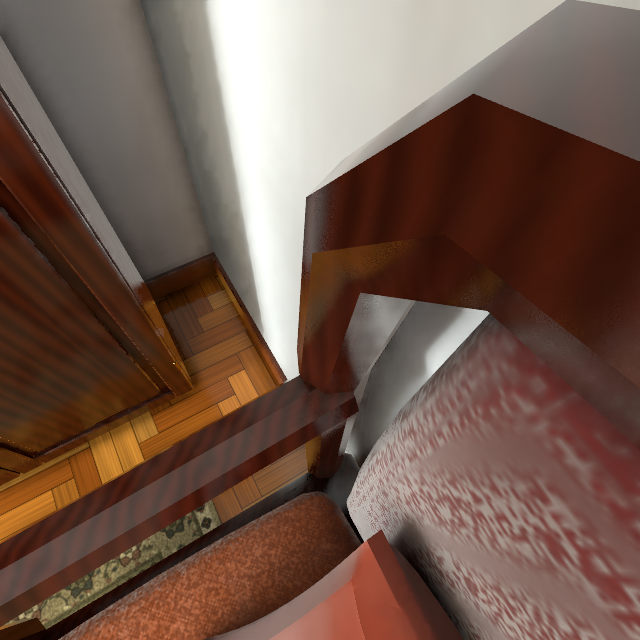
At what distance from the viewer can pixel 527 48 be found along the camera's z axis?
72 millimetres

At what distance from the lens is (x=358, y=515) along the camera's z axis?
0.40 metres

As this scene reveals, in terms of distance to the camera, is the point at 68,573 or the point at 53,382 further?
the point at 53,382

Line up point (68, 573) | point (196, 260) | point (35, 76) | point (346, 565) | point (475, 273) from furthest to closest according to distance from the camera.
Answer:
point (196, 260) → point (35, 76) → point (68, 573) → point (346, 565) → point (475, 273)

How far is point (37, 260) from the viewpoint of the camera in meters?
0.53

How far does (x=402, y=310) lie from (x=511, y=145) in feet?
0.37

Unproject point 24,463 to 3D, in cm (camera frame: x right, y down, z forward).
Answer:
(-62.0, 30.1, 89.9)

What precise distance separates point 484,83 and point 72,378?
84.0cm

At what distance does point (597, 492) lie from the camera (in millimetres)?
92

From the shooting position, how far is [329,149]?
12.54 inches

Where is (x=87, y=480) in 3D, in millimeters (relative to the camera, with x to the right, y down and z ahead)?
(-528, 364, 973)

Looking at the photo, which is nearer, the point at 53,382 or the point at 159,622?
the point at 159,622

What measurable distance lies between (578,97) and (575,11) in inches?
0.84

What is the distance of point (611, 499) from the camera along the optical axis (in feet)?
0.29

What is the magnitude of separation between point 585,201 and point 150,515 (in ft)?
0.96

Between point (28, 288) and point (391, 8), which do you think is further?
point (28, 288)

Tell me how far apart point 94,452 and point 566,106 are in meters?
1.15

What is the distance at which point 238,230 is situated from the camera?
2.473 feet

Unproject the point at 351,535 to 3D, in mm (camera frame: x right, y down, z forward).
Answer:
(36, 247, 491)

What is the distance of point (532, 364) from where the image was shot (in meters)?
0.10

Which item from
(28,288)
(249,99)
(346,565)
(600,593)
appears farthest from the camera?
(28,288)

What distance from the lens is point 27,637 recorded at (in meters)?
0.47

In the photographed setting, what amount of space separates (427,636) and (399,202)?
0.687 ft
